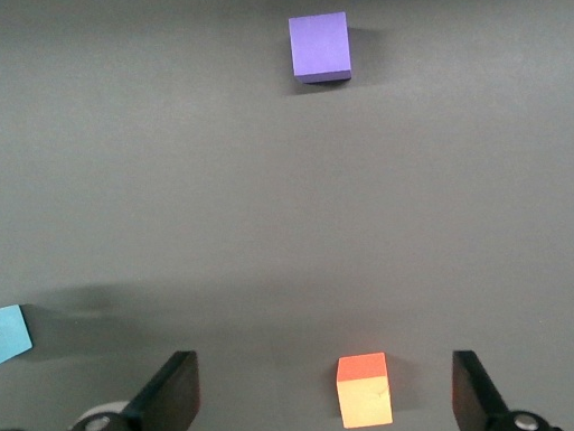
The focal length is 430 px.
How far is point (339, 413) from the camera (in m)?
0.583
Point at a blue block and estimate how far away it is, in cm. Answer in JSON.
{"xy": [3, 338], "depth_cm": 54.1}
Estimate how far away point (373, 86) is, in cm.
51.4
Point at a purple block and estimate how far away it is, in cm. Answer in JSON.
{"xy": [321, 47], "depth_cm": 45.4}
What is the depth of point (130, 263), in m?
0.564
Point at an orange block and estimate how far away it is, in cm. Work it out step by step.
Pixel: (363, 392)
Edge pixels: (358, 355), (368, 426)
Size in pixels = sqrt((368 - 358)^2 + (426 - 355)^2) = 72 px
Real size: about 8.3 cm
Distance from the camera = focal length * real size / size in pixels = 430 * 8.3 / 72 = 49.6 cm
